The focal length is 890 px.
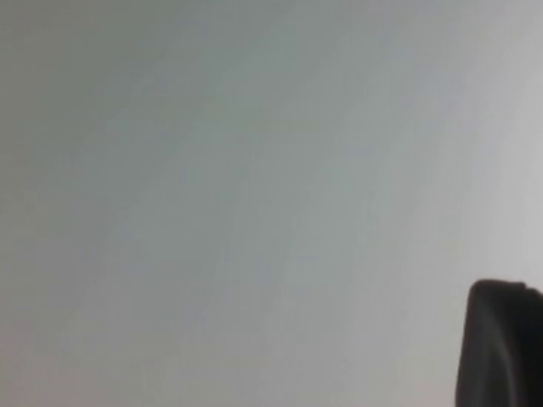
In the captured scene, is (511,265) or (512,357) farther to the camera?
(511,265)

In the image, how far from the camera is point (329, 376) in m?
0.423

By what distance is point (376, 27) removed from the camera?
0.422 meters

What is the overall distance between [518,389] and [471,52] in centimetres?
37.0

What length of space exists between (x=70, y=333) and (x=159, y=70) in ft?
0.387

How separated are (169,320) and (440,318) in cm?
13.5

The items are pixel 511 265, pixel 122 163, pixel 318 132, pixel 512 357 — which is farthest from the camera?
pixel 511 265

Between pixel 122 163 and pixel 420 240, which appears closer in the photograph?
pixel 122 163

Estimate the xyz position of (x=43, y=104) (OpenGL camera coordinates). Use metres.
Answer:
(-0.094, 0.041, -0.362)

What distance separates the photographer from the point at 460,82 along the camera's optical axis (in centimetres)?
44.2

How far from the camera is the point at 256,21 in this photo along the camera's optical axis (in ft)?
1.301

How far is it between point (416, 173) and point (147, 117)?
135mm

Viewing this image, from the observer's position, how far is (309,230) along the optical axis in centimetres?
41.4

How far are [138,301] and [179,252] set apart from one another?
0.090 ft

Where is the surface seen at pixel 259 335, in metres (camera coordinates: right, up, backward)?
(-0.006, -0.059, -0.408)

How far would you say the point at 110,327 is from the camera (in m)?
0.381

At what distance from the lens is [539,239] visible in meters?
0.460

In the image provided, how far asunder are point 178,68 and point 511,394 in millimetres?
306

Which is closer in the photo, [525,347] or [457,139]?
[525,347]

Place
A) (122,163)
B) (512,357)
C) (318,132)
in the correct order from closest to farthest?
(512,357)
(122,163)
(318,132)

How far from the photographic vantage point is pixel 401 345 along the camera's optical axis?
0.436 m

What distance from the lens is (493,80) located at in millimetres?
449

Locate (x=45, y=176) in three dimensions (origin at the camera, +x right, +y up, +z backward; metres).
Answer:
(-0.094, 0.011, -0.365)
